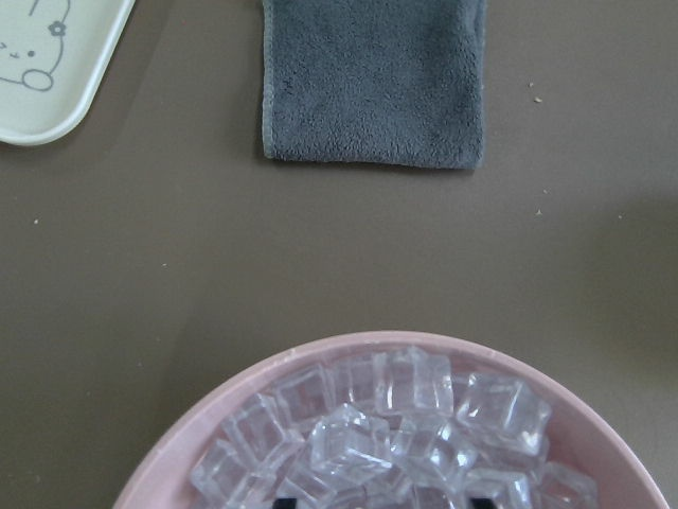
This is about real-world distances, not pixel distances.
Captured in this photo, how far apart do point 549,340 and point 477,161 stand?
0.346 feet

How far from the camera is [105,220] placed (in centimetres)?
27.1

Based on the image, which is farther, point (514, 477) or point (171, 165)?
point (171, 165)

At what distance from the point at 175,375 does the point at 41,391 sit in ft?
0.227

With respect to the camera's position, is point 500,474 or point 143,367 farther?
point 143,367

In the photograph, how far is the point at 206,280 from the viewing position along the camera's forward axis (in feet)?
0.876

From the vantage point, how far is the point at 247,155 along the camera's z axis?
279 millimetres

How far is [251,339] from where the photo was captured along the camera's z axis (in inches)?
10.33

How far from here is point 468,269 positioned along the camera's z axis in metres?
0.272

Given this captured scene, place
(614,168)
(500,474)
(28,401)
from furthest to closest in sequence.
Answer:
(614,168) → (28,401) → (500,474)

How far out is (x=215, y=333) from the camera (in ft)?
0.861

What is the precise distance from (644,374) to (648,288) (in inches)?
1.86

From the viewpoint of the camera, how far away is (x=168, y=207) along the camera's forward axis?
273 millimetres

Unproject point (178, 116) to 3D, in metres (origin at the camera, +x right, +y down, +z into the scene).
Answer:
(-0.093, -0.079, 0.282)

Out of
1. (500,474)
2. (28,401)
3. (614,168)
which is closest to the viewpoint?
(500,474)

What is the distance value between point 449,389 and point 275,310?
0.117 meters

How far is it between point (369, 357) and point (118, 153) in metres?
0.193

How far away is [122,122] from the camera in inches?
11.03

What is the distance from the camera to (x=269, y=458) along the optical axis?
192mm

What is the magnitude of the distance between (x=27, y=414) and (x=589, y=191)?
1.079 ft

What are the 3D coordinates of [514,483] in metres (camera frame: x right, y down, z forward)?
(0.067, 0.088, 0.187)

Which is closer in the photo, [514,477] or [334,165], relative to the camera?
[514,477]

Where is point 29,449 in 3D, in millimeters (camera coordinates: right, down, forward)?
(-160, 100, 250)
